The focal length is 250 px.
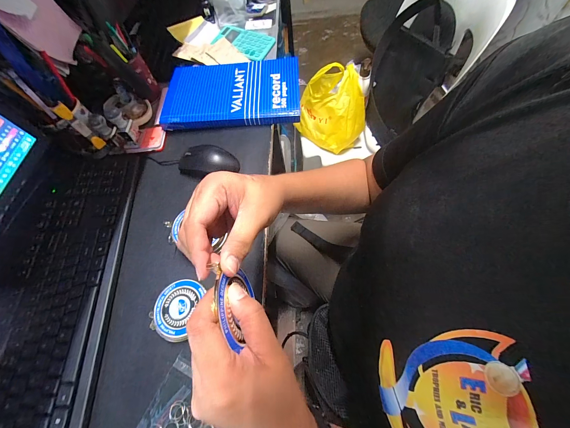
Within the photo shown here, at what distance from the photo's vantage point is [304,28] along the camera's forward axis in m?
1.822

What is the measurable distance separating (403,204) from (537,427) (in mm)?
161

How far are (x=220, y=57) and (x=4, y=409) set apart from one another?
700 mm

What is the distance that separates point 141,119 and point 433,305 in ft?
1.944

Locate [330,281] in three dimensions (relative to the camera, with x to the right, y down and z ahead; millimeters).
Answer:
(101, 148, 547)

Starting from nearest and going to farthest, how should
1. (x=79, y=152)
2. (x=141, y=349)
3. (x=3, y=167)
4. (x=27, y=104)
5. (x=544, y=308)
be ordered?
(x=544, y=308) → (x=141, y=349) → (x=3, y=167) → (x=27, y=104) → (x=79, y=152)

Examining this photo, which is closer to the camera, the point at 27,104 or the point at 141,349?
the point at 141,349

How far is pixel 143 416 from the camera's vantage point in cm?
30.0

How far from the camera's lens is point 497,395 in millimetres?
140

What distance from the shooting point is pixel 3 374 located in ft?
1.015

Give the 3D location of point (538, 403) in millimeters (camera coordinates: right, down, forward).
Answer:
(130, 97, 127)

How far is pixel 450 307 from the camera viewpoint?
176mm

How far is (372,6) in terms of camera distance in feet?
3.963

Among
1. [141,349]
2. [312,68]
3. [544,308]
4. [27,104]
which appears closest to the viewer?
[544,308]

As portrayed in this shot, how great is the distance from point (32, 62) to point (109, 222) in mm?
301

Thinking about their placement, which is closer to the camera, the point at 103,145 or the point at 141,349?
the point at 141,349

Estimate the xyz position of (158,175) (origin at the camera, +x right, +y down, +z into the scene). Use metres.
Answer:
(-0.244, -0.075, 0.480)

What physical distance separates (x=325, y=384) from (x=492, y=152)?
1.233 feet

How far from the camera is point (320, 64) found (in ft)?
5.509

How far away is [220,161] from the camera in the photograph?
45.7cm

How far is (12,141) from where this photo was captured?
0.387 meters

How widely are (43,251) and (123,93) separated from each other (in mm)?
333

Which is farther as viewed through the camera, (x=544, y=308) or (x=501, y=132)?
(x=501, y=132)
